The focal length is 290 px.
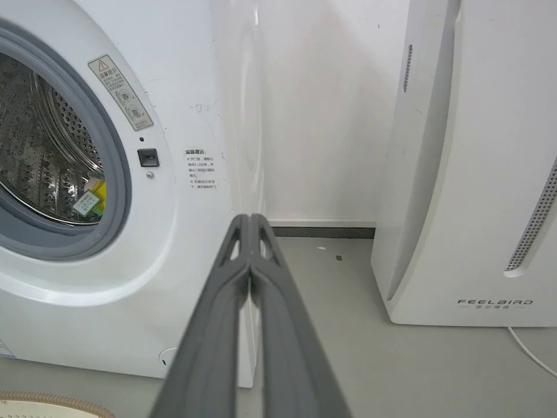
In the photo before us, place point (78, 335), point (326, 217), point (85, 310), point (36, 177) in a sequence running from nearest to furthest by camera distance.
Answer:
point (85, 310), point (78, 335), point (36, 177), point (326, 217)

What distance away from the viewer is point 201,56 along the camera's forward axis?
25.2 cm

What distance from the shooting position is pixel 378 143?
813 millimetres

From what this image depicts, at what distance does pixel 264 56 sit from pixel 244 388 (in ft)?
2.436

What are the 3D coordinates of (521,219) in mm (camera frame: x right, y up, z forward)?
(404, -17, 512)

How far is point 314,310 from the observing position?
731 mm

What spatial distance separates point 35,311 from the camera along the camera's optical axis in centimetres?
45.5

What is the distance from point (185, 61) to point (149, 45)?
0.118 feet

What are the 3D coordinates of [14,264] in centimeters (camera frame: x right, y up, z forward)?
(-44.9, -9.5, 42.9)

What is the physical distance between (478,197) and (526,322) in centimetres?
37.9

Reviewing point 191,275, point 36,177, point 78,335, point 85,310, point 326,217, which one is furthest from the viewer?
point 326,217

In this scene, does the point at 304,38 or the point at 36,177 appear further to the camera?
the point at 304,38

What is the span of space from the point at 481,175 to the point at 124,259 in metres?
0.567

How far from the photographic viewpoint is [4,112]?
19.54 inches

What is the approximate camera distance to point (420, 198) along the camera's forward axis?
550 mm

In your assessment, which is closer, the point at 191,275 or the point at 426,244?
the point at 191,275

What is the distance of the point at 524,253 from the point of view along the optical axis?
563mm

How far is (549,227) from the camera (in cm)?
52.1

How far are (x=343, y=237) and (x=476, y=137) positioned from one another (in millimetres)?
568

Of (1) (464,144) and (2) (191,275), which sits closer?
(2) (191,275)

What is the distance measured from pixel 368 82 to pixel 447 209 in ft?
1.301

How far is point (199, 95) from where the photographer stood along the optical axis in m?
0.269

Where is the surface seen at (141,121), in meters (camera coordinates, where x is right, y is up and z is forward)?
(-0.153, 0.097, 0.302)
